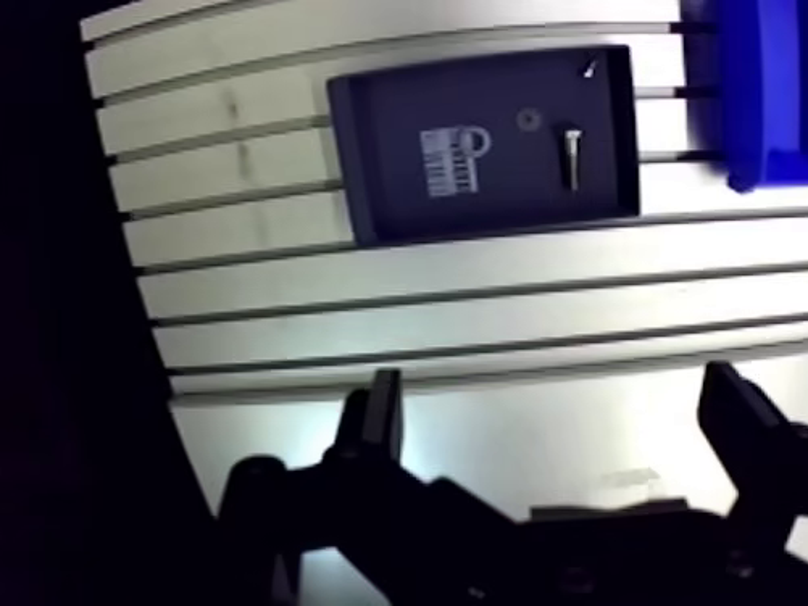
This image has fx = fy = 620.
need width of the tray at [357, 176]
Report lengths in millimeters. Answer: about 129 mm
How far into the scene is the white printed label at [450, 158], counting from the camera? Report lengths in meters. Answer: about 0.441 m
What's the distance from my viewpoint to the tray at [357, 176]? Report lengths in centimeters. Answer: about 42.6 cm
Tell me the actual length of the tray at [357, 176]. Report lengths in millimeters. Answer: about 211 mm
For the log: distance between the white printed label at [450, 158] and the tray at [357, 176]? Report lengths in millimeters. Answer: about 69 mm
